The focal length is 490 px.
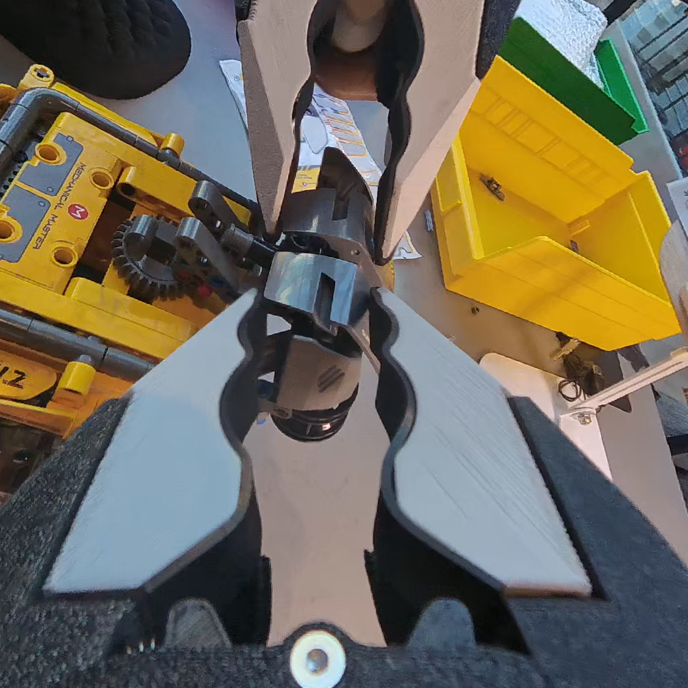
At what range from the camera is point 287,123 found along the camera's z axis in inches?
5.72

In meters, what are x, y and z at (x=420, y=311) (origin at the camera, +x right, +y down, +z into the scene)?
(0.063, -0.028, 0.414)

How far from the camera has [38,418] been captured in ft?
0.427

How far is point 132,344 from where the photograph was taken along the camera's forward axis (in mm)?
140

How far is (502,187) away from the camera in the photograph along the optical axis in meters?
0.590

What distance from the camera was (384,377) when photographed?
10.7 cm

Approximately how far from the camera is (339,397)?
0.491 ft

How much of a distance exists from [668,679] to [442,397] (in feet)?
0.166

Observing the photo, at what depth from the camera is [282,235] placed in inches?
5.90

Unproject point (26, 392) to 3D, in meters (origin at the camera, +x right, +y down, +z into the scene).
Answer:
(-0.085, 0.013, 0.128)

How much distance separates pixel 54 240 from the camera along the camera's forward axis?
137 mm

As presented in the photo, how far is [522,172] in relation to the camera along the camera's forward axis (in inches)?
22.69

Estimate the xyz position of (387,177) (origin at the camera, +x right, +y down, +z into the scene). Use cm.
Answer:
(1.3, -5.2, 15.4)
